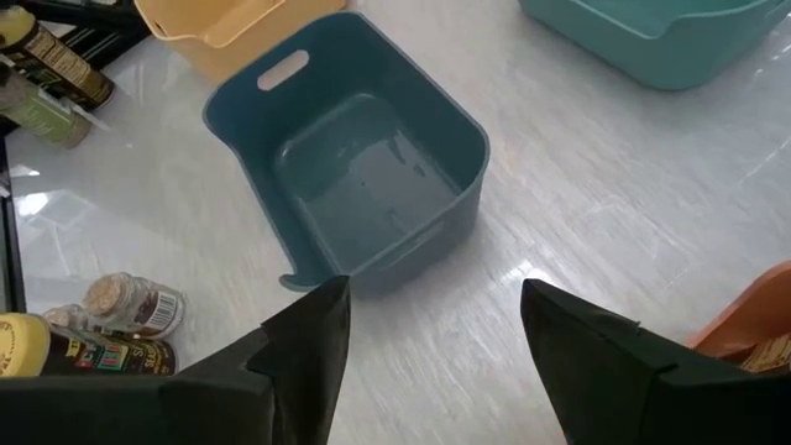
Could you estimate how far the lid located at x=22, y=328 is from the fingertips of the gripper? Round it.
10 in
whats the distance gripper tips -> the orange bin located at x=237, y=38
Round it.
15 in
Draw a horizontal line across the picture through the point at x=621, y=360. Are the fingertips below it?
no
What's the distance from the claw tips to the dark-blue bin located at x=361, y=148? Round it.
10 in
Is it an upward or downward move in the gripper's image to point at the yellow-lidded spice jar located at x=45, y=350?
down
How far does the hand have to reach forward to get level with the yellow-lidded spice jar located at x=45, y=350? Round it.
3 in
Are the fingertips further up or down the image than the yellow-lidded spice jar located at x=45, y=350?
up
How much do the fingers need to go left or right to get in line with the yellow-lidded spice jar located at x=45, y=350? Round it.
8 in left
